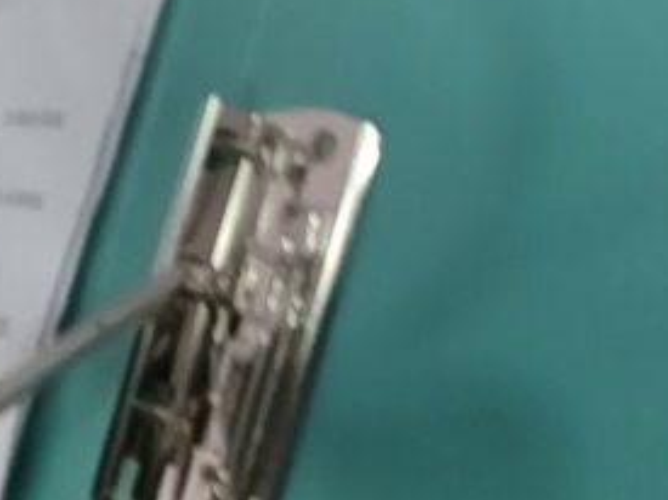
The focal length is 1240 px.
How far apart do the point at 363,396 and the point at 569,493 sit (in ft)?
0.13

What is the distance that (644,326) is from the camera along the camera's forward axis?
16.6cm

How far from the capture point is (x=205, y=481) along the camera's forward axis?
203mm

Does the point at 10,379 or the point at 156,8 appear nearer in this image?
the point at 10,379

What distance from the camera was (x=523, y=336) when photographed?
177 millimetres

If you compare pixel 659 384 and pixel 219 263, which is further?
pixel 219 263

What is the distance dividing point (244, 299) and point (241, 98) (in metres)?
0.04

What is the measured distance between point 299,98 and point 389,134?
0.02 meters

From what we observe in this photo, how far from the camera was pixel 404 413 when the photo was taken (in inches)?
7.33

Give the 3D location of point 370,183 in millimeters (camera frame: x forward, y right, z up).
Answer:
(201, 6, 11)

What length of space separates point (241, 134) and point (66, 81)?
60mm

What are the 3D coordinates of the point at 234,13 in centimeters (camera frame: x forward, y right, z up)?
(23.1, -1.9, 4.5)

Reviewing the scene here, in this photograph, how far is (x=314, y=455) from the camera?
0.638 ft

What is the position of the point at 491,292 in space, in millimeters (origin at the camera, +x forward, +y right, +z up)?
(182, 23, -6)

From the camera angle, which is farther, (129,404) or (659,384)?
(129,404)

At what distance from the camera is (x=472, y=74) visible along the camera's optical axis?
0.19 metres

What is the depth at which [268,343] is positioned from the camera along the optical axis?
20.3 centimetres

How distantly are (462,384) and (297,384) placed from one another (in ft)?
0.10

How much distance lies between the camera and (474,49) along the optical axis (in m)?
0.20

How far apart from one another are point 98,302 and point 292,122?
0.05 metres

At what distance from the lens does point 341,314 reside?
0.20 meters
